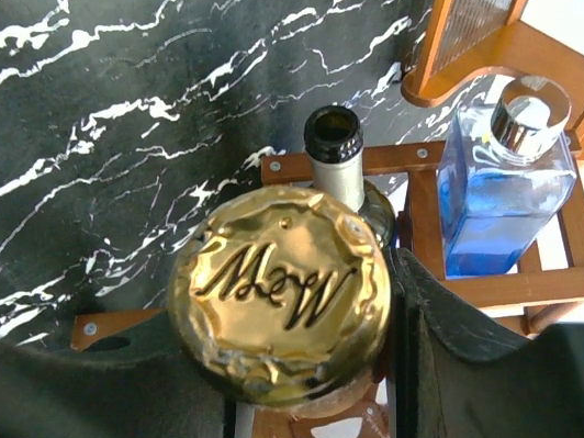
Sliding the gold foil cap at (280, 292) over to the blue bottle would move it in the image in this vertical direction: up.
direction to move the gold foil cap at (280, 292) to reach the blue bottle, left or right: right
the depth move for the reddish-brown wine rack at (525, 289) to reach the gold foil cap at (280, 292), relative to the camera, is closer
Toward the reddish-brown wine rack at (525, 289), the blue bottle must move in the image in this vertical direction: down.
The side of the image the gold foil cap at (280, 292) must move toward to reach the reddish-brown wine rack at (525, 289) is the right.
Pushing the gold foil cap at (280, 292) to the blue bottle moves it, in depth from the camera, farther
